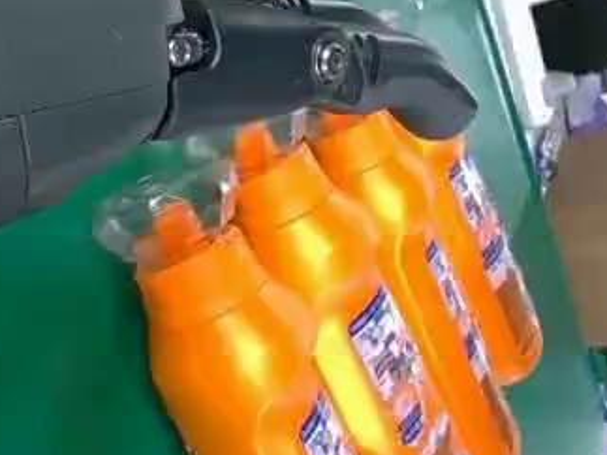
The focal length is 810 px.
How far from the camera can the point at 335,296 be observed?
1.192 feet

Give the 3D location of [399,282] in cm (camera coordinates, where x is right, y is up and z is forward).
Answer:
(5.1, -3.1, 43.6)

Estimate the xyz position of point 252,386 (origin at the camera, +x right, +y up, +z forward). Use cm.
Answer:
(-2.0, -6.2, 31.1)

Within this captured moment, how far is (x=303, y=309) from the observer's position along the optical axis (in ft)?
1.12

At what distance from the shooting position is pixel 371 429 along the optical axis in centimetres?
37.5

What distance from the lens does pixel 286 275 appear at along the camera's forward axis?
0.36 metres

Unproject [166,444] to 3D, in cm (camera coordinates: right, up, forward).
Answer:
(-5.9, -9.4, 33.9)

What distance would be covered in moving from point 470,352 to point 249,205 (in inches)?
7.38

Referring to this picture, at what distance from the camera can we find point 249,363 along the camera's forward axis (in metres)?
0.31

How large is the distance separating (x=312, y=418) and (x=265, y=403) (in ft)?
0.09

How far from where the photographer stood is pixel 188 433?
0.32 m

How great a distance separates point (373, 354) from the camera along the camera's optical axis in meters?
0.38

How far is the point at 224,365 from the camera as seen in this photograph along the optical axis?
311 mm

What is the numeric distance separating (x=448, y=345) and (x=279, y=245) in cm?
14.8

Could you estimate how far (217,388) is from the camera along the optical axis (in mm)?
311
